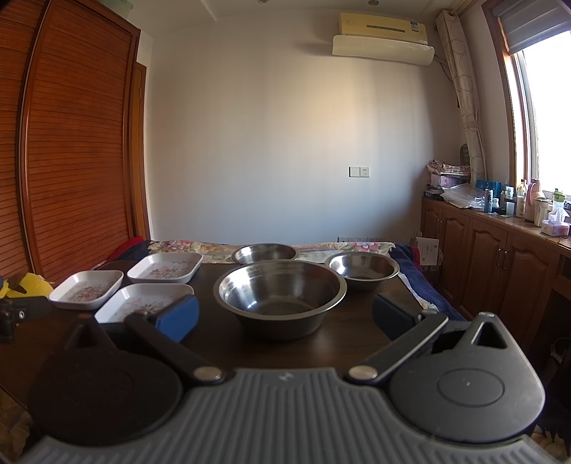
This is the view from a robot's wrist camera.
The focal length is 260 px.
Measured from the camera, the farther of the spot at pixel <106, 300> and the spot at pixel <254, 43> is the spot at pixel <254, 43>.
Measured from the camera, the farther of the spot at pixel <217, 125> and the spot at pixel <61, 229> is the spot at pixel <217, 125>.
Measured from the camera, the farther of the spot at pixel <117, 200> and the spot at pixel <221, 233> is the spot at pixel <221, 233>.
